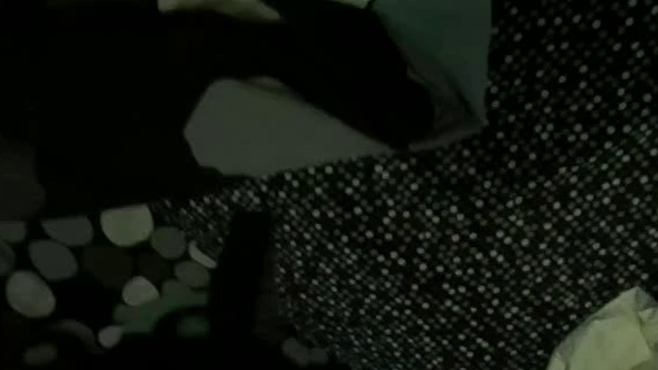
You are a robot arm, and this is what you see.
At what distance from the camera does the white-speckled black fabric pillow seen at (610, 91) appear in inches?
Answer:
Around 18.2 in
What's the camera's distance to the spot at pixel (650, 61) in inches?
Answer:
Around 18.0 in
depth check: the spot at pixel (357, 329) vs the spot at pixel (523, 16), which is farther
Answer:
The spot at pixel (357, 329)
Between the spot at pixel (633, 124) and the white-speckled black fabric pillow seen at (610, 91), how far is it in inches?
Answer:
Around 1.0 in
What's the camera depth reading for the spot at pixel (351, 187) in inches?
Answer:
Around 19.9 in
The spot at pixel (557, 22) is it farther from camera than the spot at pixel (546, 276)? (Y/N)
Answer:
N
